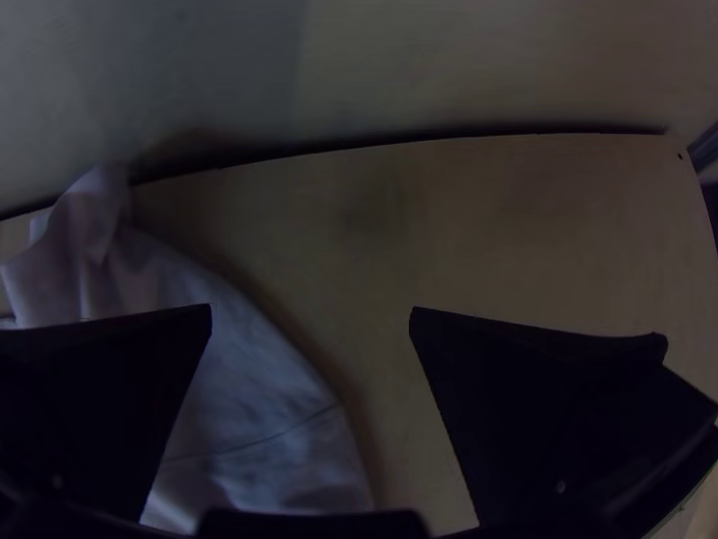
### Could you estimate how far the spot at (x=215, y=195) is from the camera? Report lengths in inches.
6.5 inches

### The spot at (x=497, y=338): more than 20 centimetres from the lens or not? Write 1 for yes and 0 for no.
0

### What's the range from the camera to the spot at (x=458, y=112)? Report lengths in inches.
6.8 inches

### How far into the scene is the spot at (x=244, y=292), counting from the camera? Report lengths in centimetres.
15.7 centimetres

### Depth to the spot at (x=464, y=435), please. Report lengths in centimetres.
8.2 centimetres

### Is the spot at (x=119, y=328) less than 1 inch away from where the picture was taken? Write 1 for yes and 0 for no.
0

